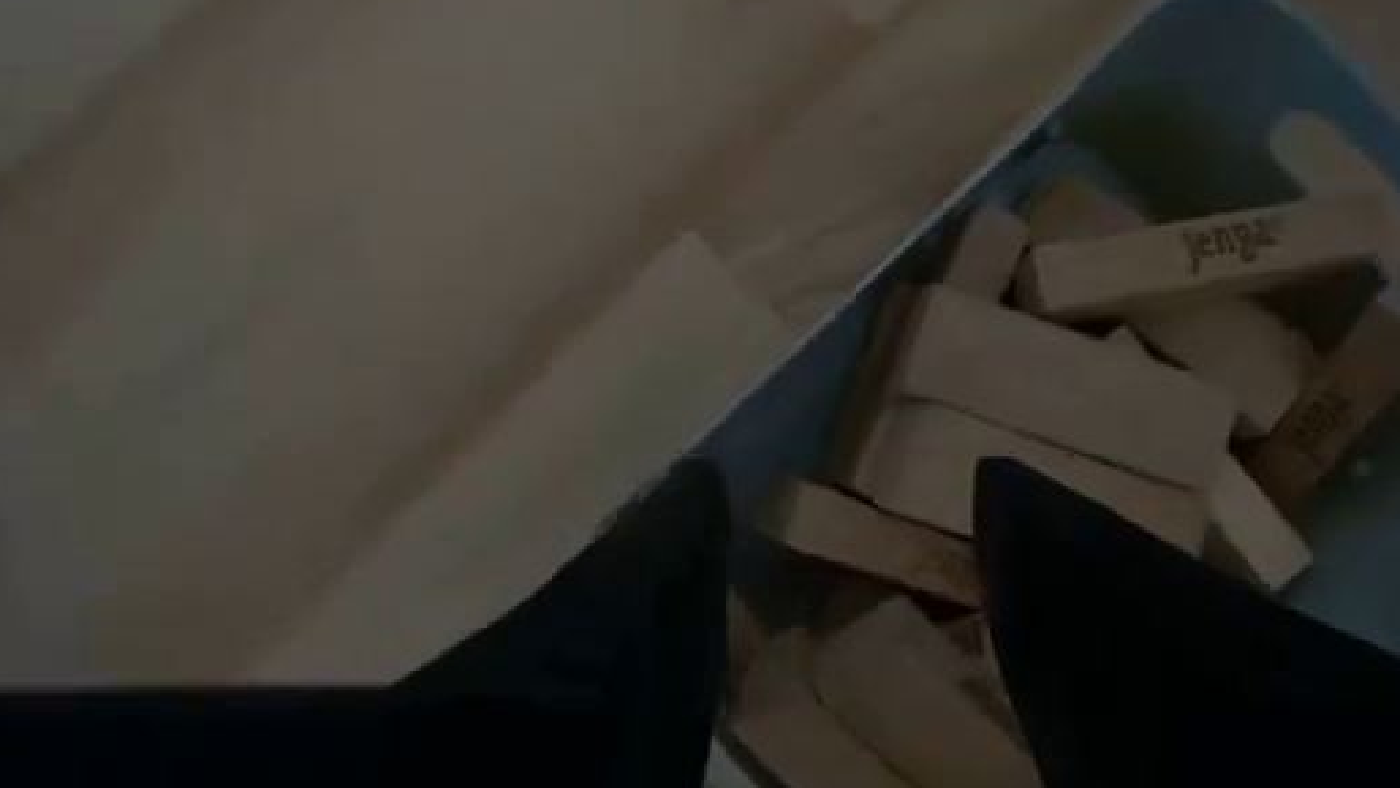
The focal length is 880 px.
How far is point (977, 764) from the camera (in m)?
0.189
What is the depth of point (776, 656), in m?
0.199
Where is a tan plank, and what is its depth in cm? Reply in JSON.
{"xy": [680, 346], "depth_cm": 24.5}
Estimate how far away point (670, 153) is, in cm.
24.9
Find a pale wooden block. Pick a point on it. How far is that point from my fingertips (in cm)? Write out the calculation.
Where the fingertips would meet: at (857, 496), depth: about 11.0 cm
Pale wooden block: at (1178, 264), depth: about 19.2 cm
Forward = object depth - fingertip depth = 19.2 - 11.0 = 8.2 cm
Right of the fingertips: about 7.8 cm
Down from the fingertips: about -3.6 cm
Total distance = sqrt(forward^2 + right^2 + down^2) = sqrt(8.2^2 + 7.8^2 + (-3.6)^2) = 11.9 cm
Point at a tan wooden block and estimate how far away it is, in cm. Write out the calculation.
Pixel: (1015, 370)
Opposite edges: (910, 336), (1225, 441)
Span in the image = sqrt((1225 - 910)^2 + (441 - 336)^2) = 332 px
Real span: about 7.7 cm
Distance from the camera = focal length * real span / span in the image = 880 * 7.7 / 332 = 20.4 cm
